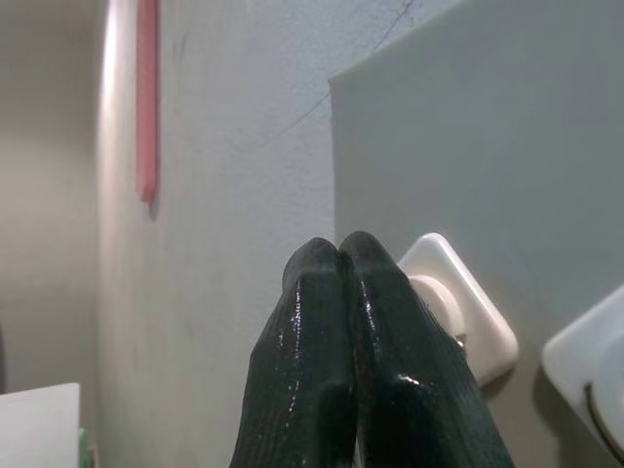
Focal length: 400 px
Along the camera's viewing axis, the point at 590,366 is 8 centimeters out.
From the viewpoint of this photo, the point at 198,325 is 37 centimeters away.
The 3D distance between the point at 370,150 and the point at 153,69 comes to 44 centimeters.
